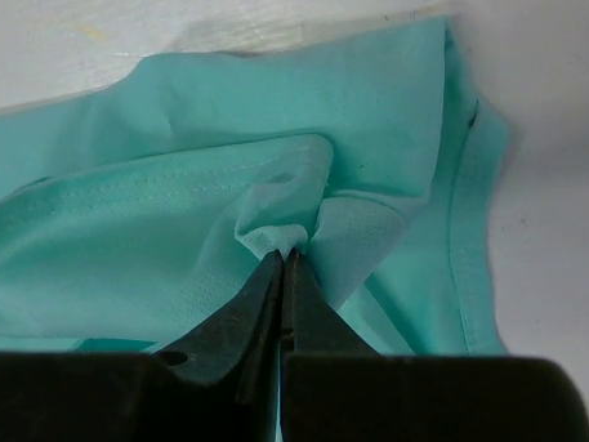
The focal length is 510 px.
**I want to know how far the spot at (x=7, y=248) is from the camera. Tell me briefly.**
21.4 centimetres from the camera.

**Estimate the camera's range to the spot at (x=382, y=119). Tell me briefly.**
Around 18.7 centimetres.

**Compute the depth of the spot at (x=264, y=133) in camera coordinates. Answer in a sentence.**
I'd say 20.2 centimetres.

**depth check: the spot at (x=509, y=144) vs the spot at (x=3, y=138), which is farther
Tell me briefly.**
The spot at (x=3, y=138), I'd say.

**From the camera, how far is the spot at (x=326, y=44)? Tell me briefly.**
19.4 centimetres, roughly.

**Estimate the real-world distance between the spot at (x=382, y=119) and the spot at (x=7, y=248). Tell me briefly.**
Straight line: 16.3 centimetres.

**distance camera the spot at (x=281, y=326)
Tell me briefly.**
9.5 centimetres or so.

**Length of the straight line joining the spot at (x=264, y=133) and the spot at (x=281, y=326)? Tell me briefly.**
Looks like 12.1 centimetres.

